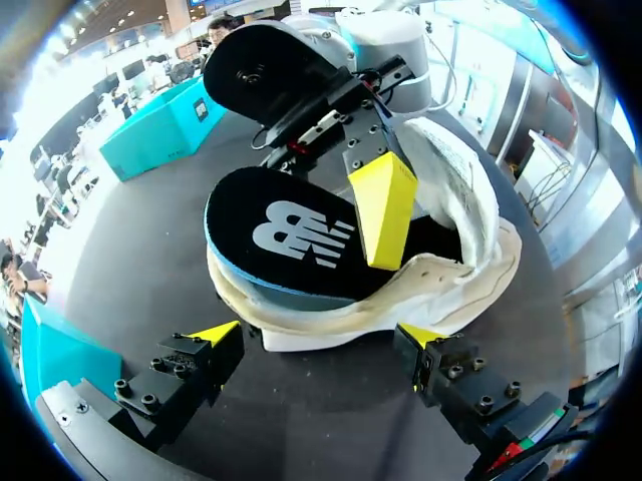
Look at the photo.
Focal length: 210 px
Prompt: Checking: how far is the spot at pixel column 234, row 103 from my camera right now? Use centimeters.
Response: About 10.7 centimeters from the camera.

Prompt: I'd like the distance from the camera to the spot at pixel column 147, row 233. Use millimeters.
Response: 266 millimeters from the camera.

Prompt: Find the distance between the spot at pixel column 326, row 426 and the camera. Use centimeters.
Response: Its depth is about 13.4 centimeters.

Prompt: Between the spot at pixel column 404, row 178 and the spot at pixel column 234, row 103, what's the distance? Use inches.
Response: It's about 4.5 inches.

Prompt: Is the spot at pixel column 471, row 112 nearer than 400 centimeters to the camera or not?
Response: yes

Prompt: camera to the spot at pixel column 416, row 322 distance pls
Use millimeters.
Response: 134 millimeters from the camera.

